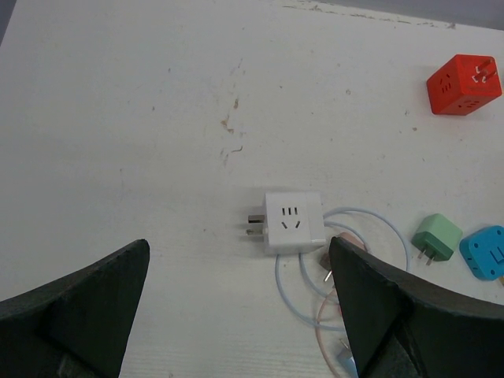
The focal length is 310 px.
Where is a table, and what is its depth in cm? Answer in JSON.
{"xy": [118, 118], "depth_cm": 38.3}
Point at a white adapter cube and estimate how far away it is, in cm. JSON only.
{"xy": [292, 223], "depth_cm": 30.9}
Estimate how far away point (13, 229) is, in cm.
33.2
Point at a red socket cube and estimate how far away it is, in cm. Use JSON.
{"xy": [465, 84], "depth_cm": 39.4}
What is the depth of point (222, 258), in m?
0.351
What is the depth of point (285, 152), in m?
0.399
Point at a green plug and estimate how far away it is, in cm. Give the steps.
Location: (436, 239)
Edges: (424, 254), (450, 221)
Size in the image = √((450 − 424)² + (254 − 221)²) = 42 px
Real size ≈ 5.1 cm
Depth = focal length × real size ÷ size in the image = 310 × 5.1 ÷ 42 = 37.6 cm
